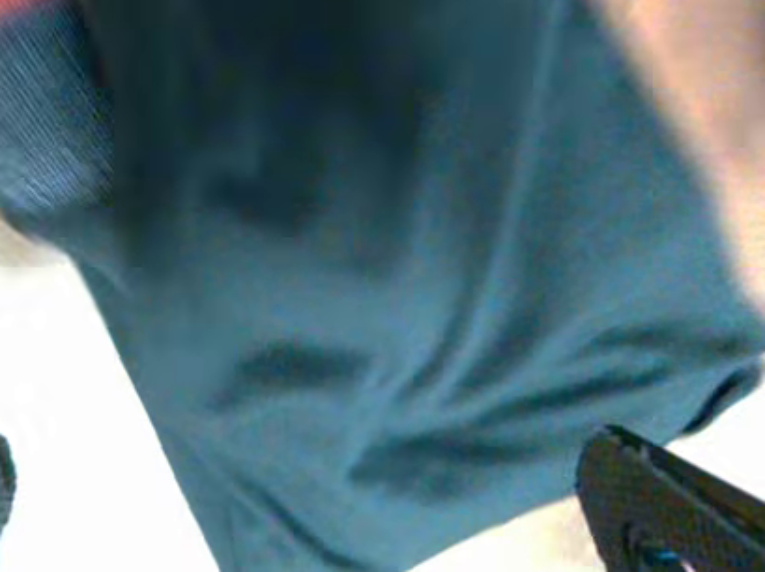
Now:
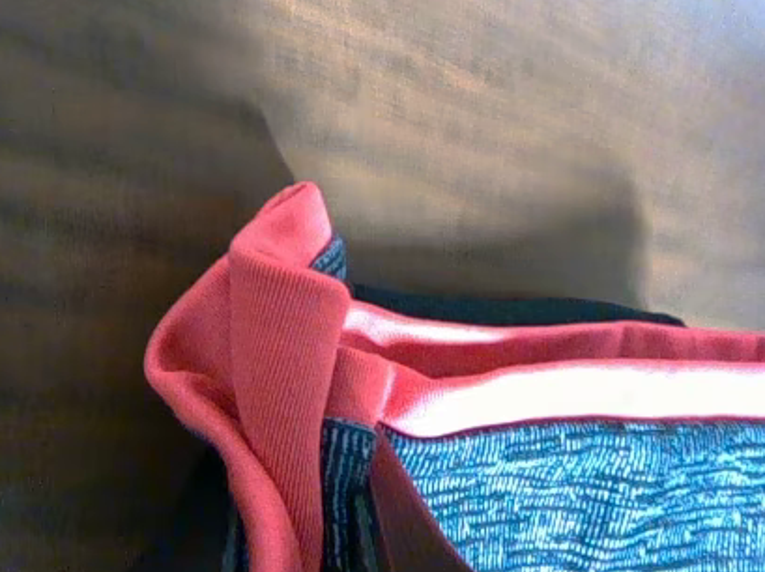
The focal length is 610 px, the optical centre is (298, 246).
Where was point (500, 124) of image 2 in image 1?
out of view
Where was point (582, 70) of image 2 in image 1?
out of view
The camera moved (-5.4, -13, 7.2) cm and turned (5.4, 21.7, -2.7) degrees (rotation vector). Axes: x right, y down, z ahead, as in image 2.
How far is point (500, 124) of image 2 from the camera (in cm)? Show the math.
Match in image 1: out of view, so can't triangulate
Depth: about 13.9 cm
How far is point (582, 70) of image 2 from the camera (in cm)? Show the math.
Match in image 1: out of view, so can't triangulate
Depth: about 15.8 cm
